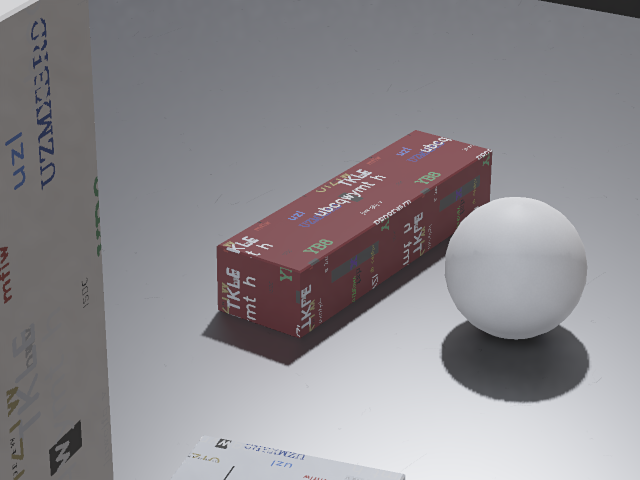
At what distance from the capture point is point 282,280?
0.842m

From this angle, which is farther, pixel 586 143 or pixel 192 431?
pixel 586 143

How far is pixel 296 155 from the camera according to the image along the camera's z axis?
1.048 m

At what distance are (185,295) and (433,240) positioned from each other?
137 millimetres

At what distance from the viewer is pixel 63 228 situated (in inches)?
18.15

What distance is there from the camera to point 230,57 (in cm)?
119.6

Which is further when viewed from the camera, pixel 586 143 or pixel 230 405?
pixel 586 143

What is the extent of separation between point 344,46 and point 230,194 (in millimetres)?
251

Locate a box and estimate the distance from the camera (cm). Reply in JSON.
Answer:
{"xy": [351, 232], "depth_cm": 87.2}

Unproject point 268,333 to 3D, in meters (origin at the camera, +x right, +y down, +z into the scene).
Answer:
(-0.025, 0.045, 0.855)

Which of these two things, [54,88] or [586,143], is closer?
[54,88]

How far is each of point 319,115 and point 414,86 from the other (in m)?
0.079

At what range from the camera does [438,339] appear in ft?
2.791

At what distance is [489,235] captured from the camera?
32.24 inches

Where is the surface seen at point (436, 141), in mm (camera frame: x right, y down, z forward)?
(63, -53, 975)

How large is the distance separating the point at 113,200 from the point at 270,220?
0.139m

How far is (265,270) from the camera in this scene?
2.777 ft

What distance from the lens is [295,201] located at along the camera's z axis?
35.60 inches
